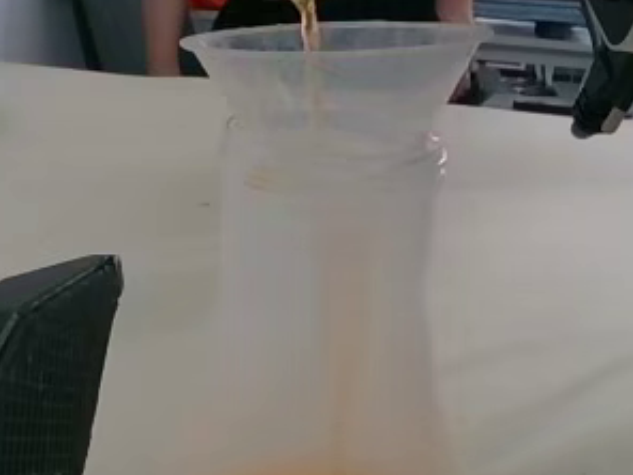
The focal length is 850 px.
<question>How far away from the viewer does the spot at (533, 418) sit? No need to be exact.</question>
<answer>~30 centimeters</answer>
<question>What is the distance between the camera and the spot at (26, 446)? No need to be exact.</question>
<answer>~7 centimeters</answer>
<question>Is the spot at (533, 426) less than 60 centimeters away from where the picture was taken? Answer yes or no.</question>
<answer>yes</answer>
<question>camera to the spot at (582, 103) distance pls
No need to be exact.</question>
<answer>~20 centimeters</answer>
